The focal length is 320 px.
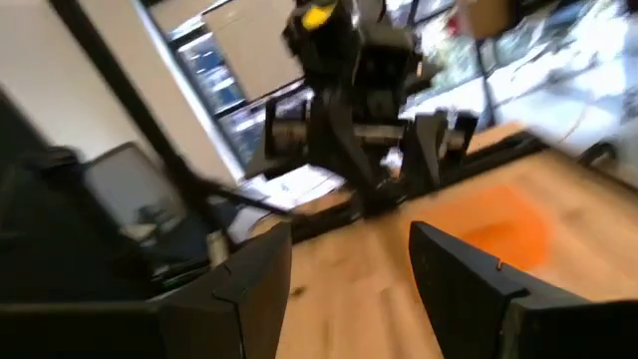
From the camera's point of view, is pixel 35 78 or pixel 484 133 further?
pixel 35 78

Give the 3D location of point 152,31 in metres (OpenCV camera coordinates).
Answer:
(-1.708, -1.459, 3.161)

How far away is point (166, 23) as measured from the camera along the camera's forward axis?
3.18 m

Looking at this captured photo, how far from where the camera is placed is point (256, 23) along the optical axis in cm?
295.1

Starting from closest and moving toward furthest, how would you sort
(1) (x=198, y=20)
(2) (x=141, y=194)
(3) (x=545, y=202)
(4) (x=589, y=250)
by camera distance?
(4) (x=589, y=250) < (3) (x=545, y=202) < (2) (x=141, y=194) < (1) (x=198, y=20)

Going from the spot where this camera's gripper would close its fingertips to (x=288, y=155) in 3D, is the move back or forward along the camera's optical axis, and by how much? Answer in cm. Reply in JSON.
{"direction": "forward", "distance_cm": 16.4}

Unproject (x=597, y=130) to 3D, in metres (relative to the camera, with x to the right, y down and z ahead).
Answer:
(1.756, -0.319, 2.067)

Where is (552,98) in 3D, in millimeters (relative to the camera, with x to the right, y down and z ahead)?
(1871, -669, 2639)

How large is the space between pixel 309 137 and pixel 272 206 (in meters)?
0.50

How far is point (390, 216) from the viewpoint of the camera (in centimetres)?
70.3

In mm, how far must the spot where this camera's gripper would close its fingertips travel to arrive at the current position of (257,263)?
44

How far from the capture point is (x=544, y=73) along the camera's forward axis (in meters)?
2.98

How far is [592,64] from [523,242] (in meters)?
3.30

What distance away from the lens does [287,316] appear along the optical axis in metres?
0.57

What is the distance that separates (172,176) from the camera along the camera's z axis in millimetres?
670

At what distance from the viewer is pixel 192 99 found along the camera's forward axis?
346.6cm

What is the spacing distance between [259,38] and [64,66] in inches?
60.23

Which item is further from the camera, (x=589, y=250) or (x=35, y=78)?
(x=35, y=78)

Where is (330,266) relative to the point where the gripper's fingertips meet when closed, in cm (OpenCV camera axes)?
(0.0, 15.5, 53.5)

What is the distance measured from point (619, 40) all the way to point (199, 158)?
13.368 feet

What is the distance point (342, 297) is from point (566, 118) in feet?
8.28

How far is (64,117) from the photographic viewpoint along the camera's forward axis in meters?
2.18

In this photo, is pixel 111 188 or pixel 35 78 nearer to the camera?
pixel 111 188

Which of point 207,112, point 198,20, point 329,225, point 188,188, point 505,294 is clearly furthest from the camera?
point 207,112

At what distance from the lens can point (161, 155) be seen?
2.127 ft

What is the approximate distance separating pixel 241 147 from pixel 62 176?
3.02m

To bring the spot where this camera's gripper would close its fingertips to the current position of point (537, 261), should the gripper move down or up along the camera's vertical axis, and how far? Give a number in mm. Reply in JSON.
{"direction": "down", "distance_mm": 99}
